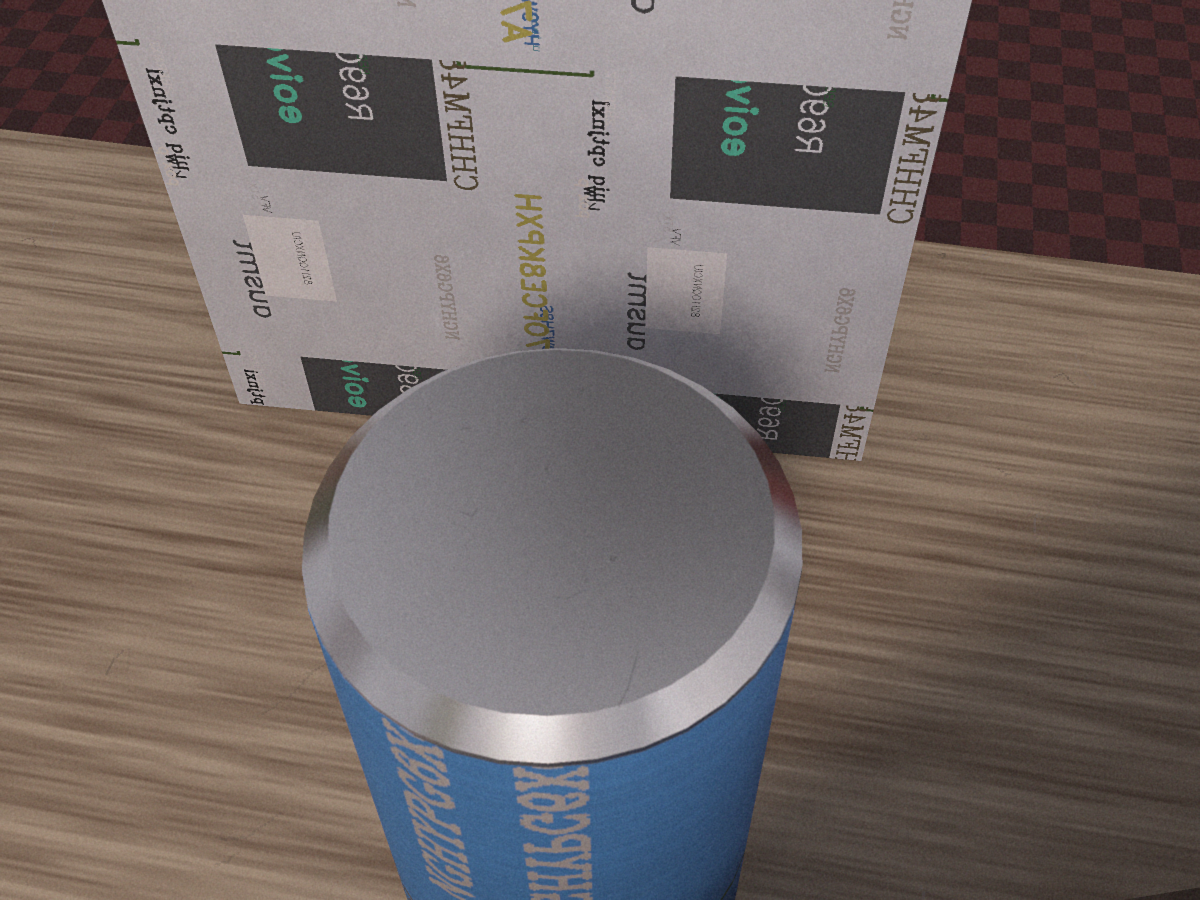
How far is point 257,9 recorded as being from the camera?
25.0 centimetres

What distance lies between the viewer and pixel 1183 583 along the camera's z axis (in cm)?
31.1

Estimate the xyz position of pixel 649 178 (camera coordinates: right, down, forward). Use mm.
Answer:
(10, -55, 270)

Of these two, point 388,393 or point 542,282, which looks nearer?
point 542,282

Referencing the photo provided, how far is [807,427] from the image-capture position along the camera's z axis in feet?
1.07

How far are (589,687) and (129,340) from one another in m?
0.25

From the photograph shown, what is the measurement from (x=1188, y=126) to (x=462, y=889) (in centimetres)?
165.4

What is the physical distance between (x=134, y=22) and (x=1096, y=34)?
170.6cm

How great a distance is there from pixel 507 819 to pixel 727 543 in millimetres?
45

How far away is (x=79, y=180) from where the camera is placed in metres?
0.40

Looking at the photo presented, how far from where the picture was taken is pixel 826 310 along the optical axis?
0.962ft

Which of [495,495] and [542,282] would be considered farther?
[542,282]

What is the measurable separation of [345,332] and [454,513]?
0.16 m

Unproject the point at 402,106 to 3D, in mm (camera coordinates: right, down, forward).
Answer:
(-39, -68, 264)

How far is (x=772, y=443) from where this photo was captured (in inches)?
13.06

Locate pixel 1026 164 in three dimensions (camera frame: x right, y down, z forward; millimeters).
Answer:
(504, -337, 1565)

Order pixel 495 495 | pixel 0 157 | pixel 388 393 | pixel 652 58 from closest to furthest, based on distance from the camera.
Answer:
pixel 495 495
pixel 652 58
pixel 388 393
pixel 0 157

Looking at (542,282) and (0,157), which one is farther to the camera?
(0,157)

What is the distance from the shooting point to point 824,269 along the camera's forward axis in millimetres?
284

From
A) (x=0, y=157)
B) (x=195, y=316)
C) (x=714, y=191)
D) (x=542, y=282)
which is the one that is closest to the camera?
(x=714, y=191)

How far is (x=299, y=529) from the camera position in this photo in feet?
1.06

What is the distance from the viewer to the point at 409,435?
18.1cm

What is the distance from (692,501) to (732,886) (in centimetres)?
9.3
